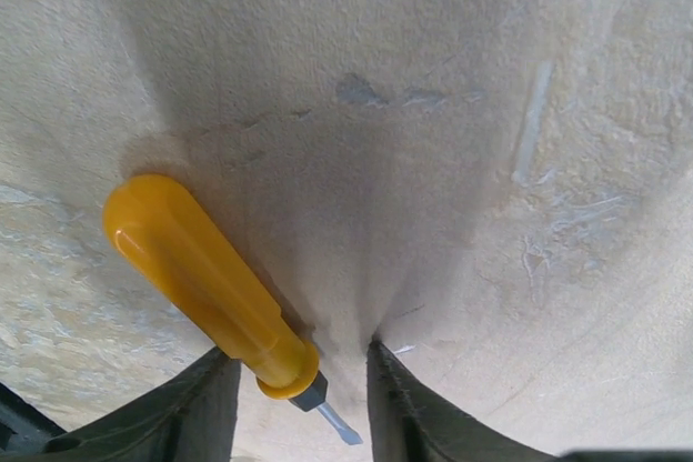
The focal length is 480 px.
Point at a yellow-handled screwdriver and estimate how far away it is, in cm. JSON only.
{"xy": [163, 233], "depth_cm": 9.0}
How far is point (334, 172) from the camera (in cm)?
9.2
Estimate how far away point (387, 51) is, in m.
0.073
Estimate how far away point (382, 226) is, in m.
0.104
